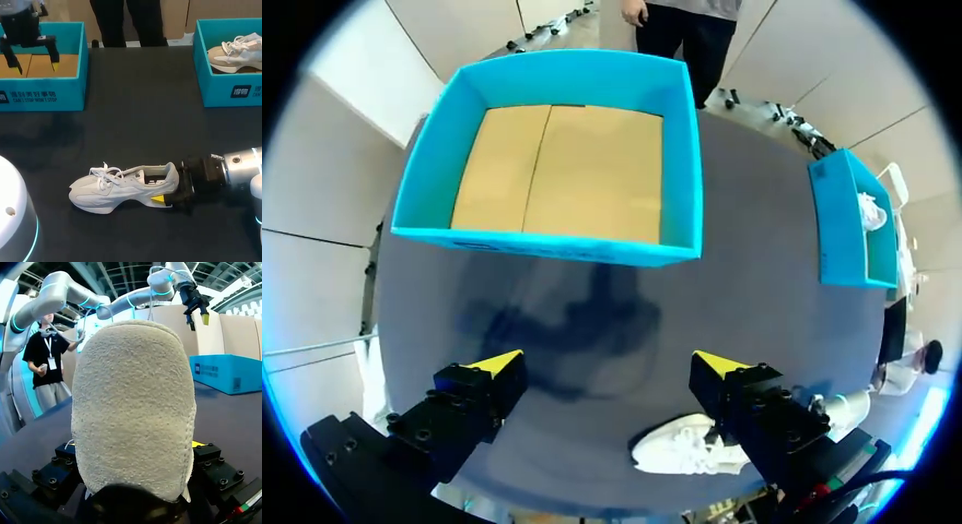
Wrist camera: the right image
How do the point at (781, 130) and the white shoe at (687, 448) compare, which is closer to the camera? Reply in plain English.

Looks like the white shoe at (687, 448).

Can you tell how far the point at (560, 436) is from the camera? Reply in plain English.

326 millimetres or so.

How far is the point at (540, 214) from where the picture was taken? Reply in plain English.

342 millimetres or so.

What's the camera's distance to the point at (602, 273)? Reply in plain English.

It's about 345 millimetres away.

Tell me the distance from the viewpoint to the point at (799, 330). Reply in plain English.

About 362 millimetres.

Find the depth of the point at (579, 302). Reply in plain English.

Roughly 341 millimetres.

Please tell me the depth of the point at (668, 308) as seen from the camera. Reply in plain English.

348 millimetres or so.

